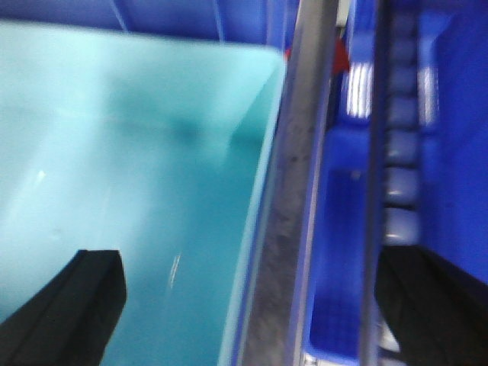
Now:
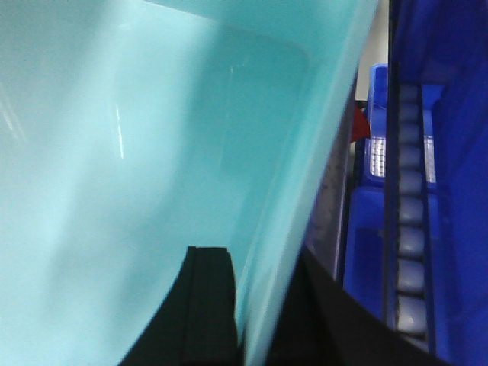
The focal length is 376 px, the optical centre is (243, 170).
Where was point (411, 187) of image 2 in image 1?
[403, 153]
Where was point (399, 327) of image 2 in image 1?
[380, 342]
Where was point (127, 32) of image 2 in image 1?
out of view
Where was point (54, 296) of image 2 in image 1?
out of view
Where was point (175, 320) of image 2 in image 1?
on the gripper
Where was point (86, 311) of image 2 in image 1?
out of view
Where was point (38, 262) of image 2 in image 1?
out of view
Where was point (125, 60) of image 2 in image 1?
out of view
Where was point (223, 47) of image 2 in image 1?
out of view
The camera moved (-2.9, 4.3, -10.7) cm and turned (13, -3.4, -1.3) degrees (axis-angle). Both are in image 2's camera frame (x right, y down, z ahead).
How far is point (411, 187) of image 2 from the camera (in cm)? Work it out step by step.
Same point in image 1: (403, 153)
Lens distortion: small
Corrected for the turn = (403, 153) rotated by (-13, 3.4, 1.3) degrees = (433, 244)
Disparity in y = 244 − 187 = 57 px
Pixels from centre = 244 − 170 = 74 px
Depth = (focal length × move down − pixels from centre × move ahead) ÷ disparity = (376 × 4.3 − 74 × (-10.7)) ÷ 57 = (1616.8 − (-791.8)) ÷ 57 = 2408.6 ÷ 57 = 42.3 cm
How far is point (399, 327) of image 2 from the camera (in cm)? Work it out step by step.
Same point in image 1: (380, 342)
Lens distortion: small
Corrected for the turn = (380, 342) rotated by (-13, 3.4, 1.3) degrees = (423, 470)
Disparity in y = 470 − 327 = 143 px
Pixels from centre = 470 − 170 = 300 px
Depth = (focal length × move down − pixels from centre × move ahead) ÷ disparity = (376 × 4.3 − 300 × (-10.7)) ÷ 143 = (1616.8 − (-3210)) ÷ 143 = 4826.8 ÷ 143 = 33.8 cm
